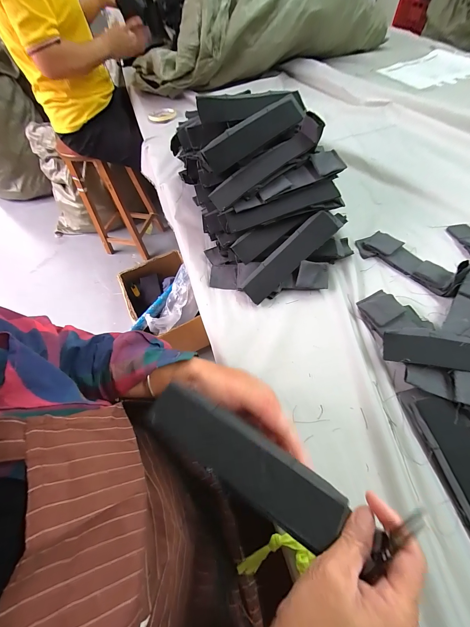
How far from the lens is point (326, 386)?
1.145 ft

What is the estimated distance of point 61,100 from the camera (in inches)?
35.50

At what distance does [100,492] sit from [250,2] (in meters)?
1.32

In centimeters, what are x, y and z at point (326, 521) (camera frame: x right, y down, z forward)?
(7.4, 17.0, 20.4)

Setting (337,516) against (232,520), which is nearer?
(337,516)

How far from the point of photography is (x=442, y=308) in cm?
40.4

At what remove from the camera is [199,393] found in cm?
24.3

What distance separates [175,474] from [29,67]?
1.29 meters

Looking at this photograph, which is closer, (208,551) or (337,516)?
(337,516)

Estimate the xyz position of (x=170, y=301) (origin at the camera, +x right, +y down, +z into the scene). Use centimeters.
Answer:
(-24.4, -4.2, 95.5)

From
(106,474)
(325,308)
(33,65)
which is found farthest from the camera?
(33,65)

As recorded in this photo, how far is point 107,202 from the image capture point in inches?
59.30

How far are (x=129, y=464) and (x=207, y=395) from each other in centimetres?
8.5

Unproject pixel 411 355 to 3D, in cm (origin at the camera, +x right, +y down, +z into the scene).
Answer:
(22.8, 5.5, 33.0)

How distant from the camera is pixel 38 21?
2.415ft

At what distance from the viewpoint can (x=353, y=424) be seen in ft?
1.06

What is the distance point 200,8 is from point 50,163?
1099 mm

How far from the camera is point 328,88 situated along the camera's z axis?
0.91 meters

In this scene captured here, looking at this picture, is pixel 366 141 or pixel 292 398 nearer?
pixel 292 398

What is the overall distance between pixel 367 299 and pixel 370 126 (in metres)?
0.64

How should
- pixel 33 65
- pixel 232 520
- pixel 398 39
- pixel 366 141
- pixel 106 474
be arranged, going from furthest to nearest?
1. pixel 398 39
2. pixel 33 65
3. pixel 366 141
4. pixel 232 520
5. pixel 106 474

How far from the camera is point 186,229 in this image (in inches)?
21.46

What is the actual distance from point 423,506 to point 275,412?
0.22 meters
